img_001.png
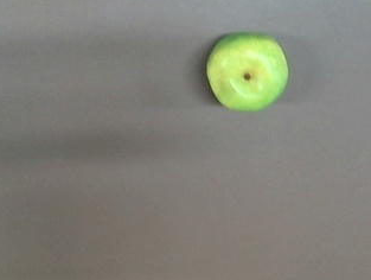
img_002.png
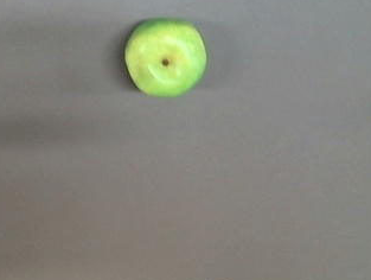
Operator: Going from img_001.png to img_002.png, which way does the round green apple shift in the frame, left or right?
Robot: Left.
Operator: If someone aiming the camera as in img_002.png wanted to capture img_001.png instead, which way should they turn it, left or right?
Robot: Left.
